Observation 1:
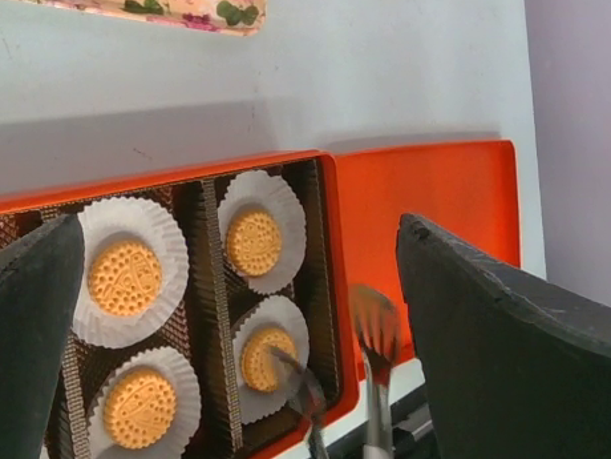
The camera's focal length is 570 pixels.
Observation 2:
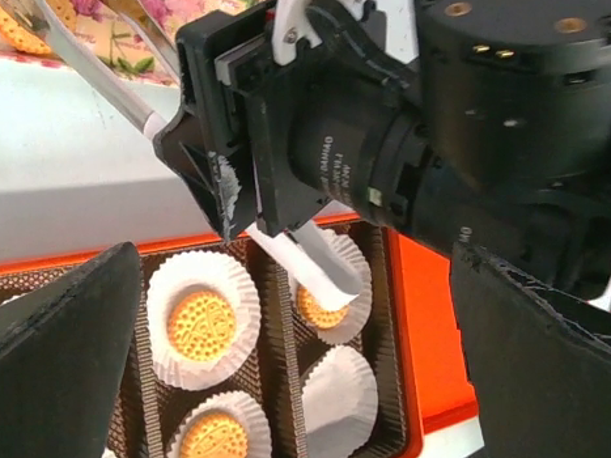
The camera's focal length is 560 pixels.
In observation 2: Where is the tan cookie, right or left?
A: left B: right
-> A: left
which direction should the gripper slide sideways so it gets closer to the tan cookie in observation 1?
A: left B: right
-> A: left
